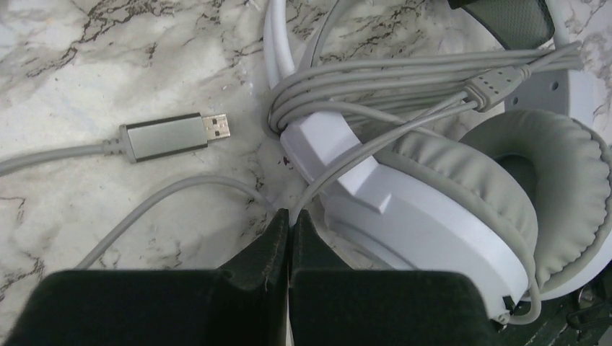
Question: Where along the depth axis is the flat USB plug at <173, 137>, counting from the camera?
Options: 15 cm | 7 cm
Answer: 15 cm

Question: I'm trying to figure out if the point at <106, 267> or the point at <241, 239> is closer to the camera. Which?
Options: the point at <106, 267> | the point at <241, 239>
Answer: the point at <106, 267>

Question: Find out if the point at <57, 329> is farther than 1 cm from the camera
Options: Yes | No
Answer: Yes

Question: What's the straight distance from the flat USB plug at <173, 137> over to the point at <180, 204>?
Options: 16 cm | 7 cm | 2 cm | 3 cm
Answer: 3 cm

